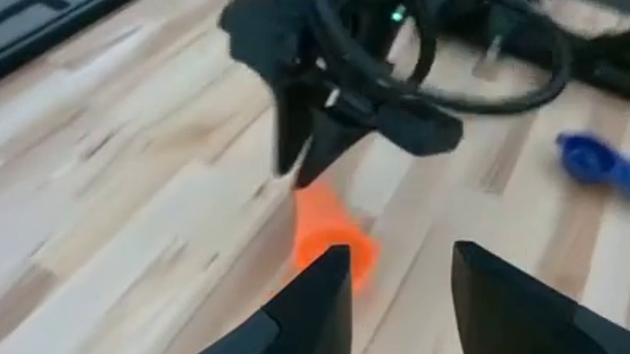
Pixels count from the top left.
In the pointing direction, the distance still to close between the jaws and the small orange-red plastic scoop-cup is 26.7 cm.
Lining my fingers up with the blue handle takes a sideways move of 21.8 cm right.
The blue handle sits 49.0 cm from the camera.
